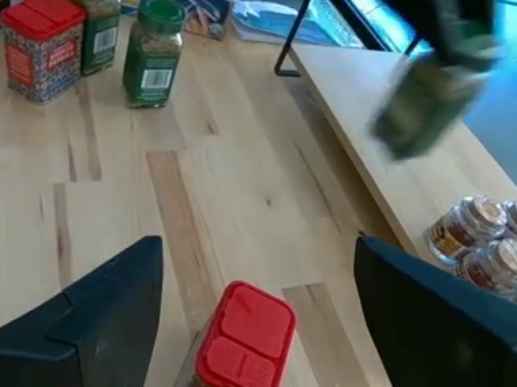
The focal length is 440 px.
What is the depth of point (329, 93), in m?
0.510
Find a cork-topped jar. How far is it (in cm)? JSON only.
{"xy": [471, 225], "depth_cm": 35.9}
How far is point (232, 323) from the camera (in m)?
0.255
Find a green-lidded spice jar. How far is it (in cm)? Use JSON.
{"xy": [154, 33], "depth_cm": 40.1}
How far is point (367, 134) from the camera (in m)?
0.480
